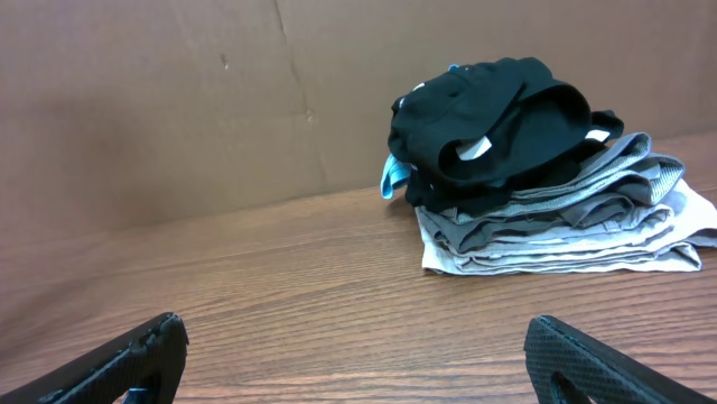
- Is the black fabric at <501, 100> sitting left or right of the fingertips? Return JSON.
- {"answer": "right"}
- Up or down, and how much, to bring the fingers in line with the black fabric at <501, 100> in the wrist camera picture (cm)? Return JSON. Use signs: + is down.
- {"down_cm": -1.3}
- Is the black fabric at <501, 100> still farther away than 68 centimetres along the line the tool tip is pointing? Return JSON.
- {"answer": false}
